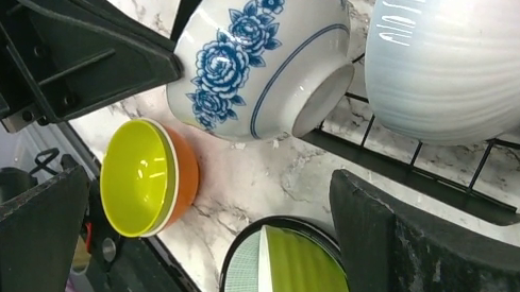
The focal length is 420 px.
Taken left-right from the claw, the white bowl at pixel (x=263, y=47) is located 2.4 cm right.
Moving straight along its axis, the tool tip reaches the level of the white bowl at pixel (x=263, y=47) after 6.1 cm.
